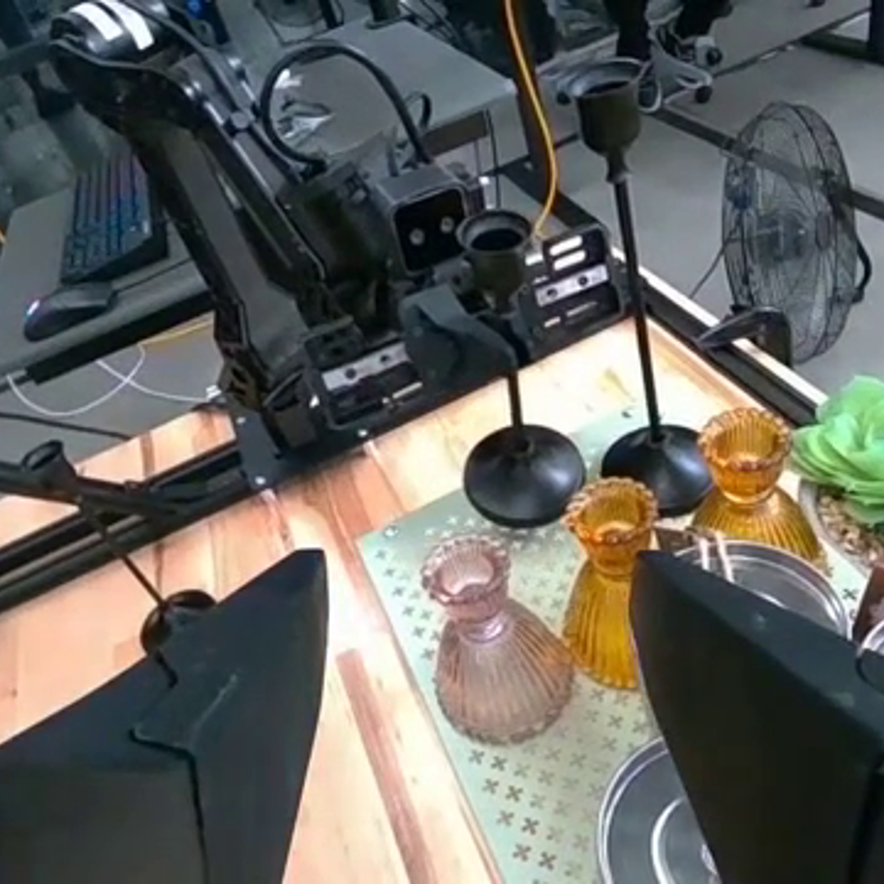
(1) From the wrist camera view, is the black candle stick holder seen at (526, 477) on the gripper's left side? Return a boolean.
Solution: false
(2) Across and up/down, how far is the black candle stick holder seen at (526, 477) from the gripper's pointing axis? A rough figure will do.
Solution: 5 centimetres to the right / 12 centimetres down
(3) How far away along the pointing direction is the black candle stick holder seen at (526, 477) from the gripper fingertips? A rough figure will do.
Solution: approximately 32 centimetres
